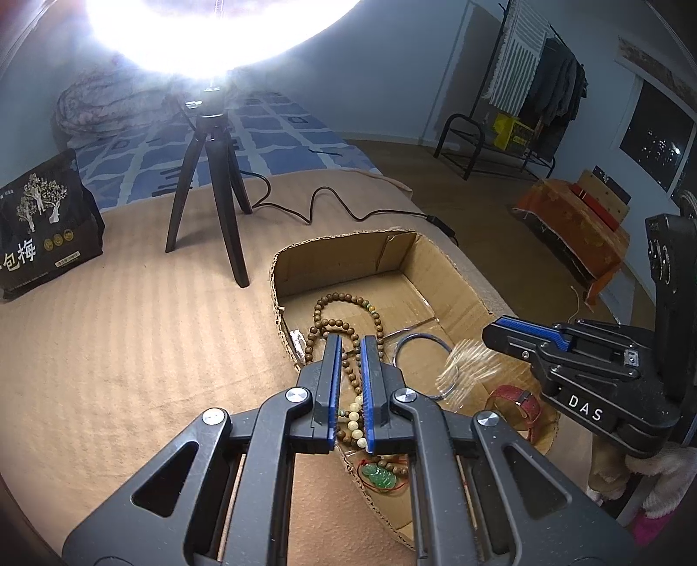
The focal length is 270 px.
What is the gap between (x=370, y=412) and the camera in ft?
0.244

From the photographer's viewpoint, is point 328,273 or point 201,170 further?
point 201,170

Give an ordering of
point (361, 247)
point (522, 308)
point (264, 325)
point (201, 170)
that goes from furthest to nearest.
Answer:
point (522, 308)
point (201, 170)
point (361, 247)
point (264, 325)

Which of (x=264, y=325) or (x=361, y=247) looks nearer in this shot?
(x=264, y=325)

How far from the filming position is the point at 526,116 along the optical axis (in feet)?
5.034

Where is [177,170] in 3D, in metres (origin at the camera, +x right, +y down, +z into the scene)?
(-0.343, -0.209, 0.428)

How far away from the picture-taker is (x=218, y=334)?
225 mm

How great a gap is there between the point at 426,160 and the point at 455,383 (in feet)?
5.588

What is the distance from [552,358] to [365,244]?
201mm

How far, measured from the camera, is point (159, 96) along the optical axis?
1.878ft

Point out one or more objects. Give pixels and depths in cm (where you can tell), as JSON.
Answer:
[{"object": "thin metal bangle", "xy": [423, 336]}, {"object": "pearl strand", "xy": [465, 367]}, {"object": "black printed pouch", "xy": [38, 227]}, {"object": "green pendant", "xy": [380, 475], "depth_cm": 15.8}, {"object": "black tripod", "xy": [218, 183], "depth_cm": 22.3}, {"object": "beige blanket", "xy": [130, 326], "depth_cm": 20.1}]

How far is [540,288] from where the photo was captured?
3.059 ft

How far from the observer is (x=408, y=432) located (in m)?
0.067

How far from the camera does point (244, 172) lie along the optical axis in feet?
1.457

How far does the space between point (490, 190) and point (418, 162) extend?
20.17 inches

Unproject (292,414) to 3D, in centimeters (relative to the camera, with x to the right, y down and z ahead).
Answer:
(-1.7, 4.1, 7.1)

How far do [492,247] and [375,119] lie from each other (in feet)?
3.757

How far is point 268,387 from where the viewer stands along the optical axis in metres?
0.202
